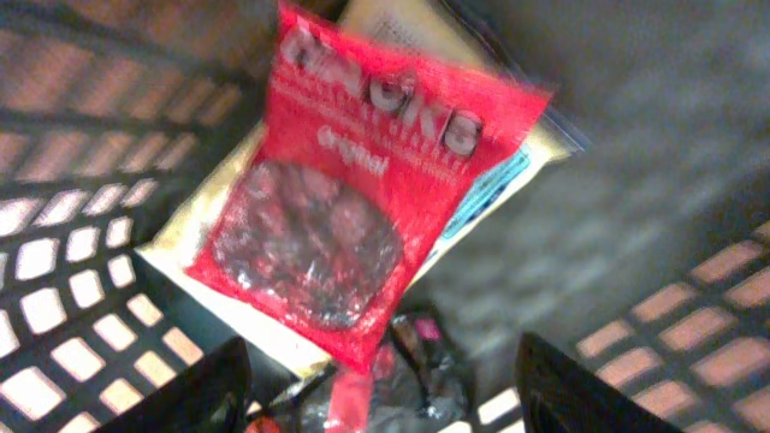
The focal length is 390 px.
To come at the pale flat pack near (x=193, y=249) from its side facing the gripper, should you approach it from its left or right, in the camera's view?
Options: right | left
right
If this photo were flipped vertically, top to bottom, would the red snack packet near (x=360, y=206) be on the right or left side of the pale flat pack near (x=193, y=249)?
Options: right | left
right
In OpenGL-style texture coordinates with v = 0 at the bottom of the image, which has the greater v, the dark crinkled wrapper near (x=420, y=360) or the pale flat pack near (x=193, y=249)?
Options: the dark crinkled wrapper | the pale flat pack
the pale flat pack
